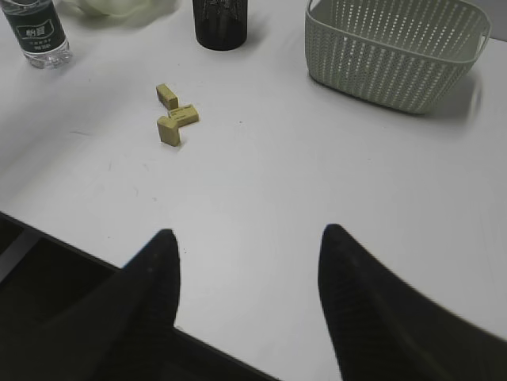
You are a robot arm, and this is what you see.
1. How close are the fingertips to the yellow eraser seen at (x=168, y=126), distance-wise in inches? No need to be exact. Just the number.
13
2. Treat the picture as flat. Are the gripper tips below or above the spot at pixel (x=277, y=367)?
above
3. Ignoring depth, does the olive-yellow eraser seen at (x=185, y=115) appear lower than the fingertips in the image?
no
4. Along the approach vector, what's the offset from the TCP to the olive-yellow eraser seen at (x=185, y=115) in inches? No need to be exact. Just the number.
14
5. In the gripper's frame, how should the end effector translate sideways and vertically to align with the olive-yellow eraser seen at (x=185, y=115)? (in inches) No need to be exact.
left 3, down 2
